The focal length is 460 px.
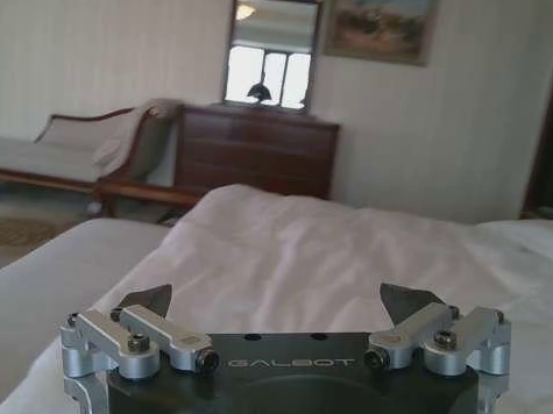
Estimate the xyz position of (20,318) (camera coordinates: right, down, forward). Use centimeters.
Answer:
(-55.3, 24.0, 97.1)

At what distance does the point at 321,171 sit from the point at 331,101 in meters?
0.663

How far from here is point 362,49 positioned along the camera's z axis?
3.429 meters

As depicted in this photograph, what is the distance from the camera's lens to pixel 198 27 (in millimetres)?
3418

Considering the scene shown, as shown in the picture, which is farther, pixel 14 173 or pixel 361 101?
pixel 361 101

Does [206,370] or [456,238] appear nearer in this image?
[206,370]

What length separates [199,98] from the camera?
3.533m

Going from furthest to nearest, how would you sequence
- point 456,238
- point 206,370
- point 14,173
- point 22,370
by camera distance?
1. point 14,173
2. point 456,238
3. point 22,370
4. point 206,370

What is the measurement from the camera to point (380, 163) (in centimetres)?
361.2

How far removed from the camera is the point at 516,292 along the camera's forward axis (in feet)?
3.523

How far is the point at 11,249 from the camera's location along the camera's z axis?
236.7 centimetres

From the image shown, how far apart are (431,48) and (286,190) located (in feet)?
4.997

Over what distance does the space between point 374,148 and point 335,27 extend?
958mm

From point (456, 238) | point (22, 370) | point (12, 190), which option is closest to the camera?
point (22, 370)

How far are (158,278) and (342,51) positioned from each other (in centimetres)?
300.4

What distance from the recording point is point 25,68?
11.479 feet

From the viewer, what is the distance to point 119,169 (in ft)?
9.773

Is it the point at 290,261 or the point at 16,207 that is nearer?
the point at 290,261

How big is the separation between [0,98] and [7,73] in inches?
8.14

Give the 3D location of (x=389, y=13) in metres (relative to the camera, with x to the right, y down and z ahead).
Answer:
(0.832, -1.431, 3.369)

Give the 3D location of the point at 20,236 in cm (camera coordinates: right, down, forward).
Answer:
(-146.6, 17.0, 255.8)

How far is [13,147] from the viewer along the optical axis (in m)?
3.218

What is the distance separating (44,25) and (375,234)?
328.3 cm
